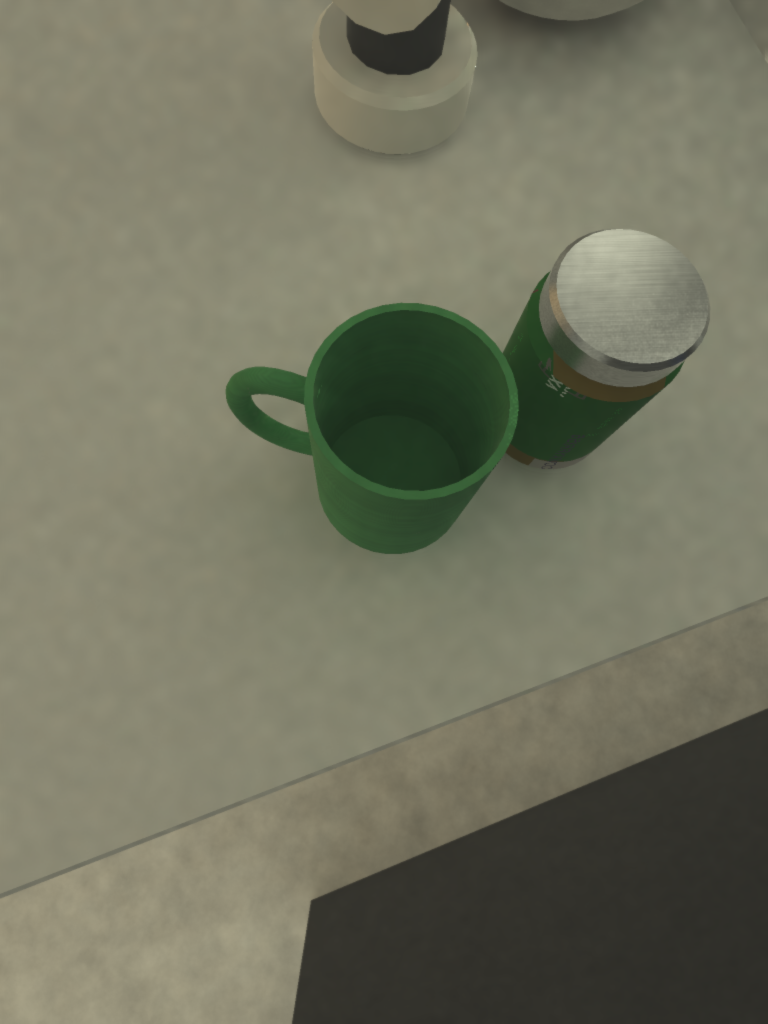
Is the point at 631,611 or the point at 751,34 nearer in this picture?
the point at 631,611

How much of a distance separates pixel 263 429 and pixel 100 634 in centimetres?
11.7

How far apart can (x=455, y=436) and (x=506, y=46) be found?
0.911ft

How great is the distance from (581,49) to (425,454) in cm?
29.8

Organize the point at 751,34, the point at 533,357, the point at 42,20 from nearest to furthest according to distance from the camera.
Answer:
the point at 533,357 < the point at 42,20 < the point at 751,34

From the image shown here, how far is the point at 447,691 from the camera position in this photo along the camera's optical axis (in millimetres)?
261

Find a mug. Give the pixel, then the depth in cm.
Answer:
[393, 421], 28.9 cm

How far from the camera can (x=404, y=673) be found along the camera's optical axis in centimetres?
26.2

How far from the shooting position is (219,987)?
1.003 m

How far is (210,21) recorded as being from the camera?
35.6 centimetres

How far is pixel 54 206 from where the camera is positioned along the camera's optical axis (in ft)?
1.032

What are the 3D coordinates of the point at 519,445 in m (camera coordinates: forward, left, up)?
(0.272, -0.064, 0.031)

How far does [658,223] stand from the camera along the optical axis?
0.337 meters

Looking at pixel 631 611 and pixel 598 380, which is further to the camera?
pixel 631 611

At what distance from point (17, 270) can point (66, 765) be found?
24.7 centimetres

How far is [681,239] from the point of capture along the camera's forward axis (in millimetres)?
335

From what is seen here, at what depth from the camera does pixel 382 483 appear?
28.1 centimetres

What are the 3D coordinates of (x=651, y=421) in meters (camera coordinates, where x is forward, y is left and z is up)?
(0.303, -0.140, 0.047)
